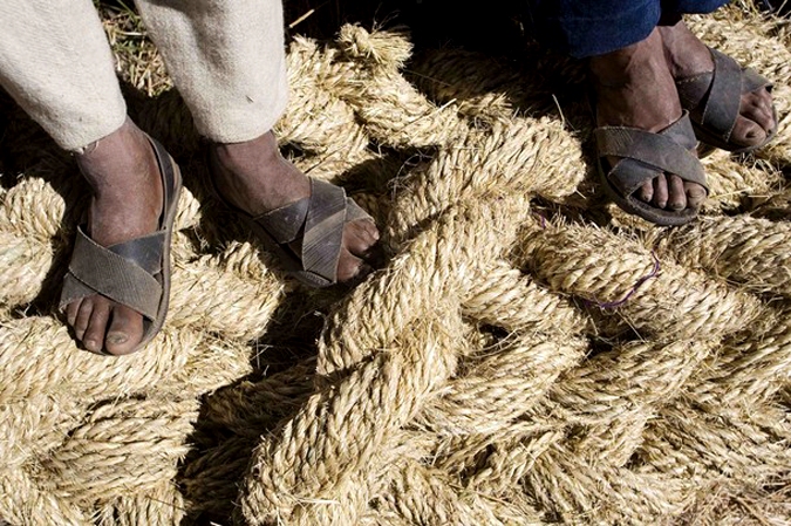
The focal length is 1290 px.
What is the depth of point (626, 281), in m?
1.299
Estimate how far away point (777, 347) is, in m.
1.311
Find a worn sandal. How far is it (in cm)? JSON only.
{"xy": [130, 261], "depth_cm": 129.4}
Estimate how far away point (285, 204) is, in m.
1.336
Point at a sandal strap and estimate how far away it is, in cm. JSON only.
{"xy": [649, 154], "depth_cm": 132.4}
